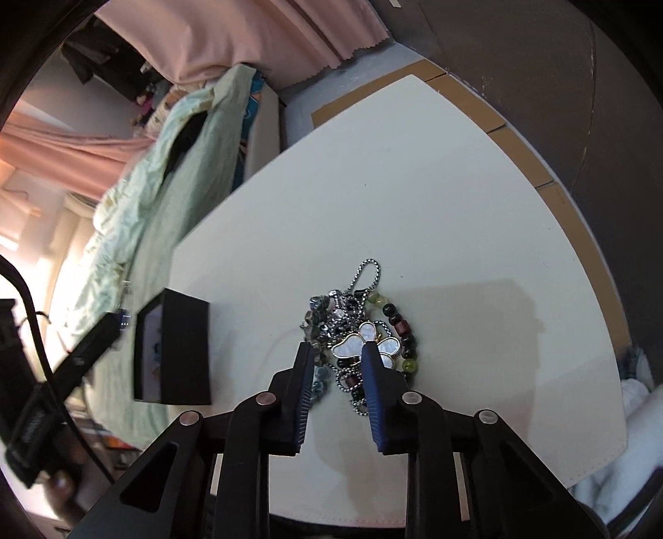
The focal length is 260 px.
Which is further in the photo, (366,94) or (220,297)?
(366,94)

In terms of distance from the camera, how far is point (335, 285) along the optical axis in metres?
0.177

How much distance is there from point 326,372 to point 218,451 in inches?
3.97

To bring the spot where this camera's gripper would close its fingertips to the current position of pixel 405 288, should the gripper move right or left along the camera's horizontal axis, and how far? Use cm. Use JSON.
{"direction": "right", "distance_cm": 4.0}

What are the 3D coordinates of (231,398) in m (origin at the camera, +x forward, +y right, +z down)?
(0.201, -0.094, 0.102)

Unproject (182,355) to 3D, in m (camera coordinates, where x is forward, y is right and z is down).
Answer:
(0.209, -0.148, 0.068)

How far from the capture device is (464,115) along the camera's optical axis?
0.149 meters

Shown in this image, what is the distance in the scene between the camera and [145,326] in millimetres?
261

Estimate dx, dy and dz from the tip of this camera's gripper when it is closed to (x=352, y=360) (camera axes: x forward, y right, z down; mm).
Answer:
(19, 10, 9)

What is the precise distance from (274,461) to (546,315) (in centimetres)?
20.4

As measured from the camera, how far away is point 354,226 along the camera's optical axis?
18.2cm

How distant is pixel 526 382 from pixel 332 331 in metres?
0.118

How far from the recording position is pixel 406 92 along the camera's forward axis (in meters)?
0.191

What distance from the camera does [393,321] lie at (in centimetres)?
14.2

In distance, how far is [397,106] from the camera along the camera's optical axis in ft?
0.633

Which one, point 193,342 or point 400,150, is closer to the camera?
point 400,150

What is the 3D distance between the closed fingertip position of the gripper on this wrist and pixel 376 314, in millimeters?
39

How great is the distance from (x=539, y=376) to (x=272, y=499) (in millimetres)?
203

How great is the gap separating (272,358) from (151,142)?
1.984 metres

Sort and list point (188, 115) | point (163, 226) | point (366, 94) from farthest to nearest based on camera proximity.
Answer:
1. point (366, 94)
2. point (188, 115)
3. point (163, 226)

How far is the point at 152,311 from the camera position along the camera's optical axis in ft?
0.828

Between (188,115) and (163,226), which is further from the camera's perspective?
(188,115)

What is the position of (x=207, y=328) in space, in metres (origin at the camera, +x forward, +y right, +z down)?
(0.249, -0.137, 0.047)

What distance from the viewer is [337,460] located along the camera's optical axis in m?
0.135

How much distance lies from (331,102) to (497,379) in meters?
1.373

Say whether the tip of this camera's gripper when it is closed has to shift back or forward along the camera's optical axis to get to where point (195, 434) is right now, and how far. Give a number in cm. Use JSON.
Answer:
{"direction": "back", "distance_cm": 7.1}

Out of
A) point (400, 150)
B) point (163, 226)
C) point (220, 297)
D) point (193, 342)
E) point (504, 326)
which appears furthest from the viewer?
point (163, 226)
